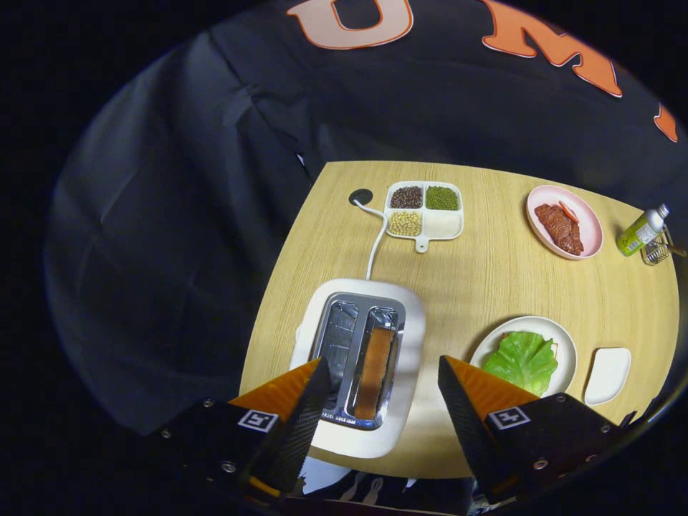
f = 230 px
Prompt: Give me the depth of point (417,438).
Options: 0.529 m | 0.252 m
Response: 0.252 m

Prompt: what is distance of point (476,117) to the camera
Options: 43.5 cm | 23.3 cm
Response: 43.5 cm

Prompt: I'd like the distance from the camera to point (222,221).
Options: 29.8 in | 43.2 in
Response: 29.8 in

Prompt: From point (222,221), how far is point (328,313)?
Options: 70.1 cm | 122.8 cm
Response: 70.1 cm

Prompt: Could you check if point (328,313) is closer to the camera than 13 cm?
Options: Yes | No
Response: No

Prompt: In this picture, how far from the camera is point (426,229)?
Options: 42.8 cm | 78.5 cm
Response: 42.8 cm

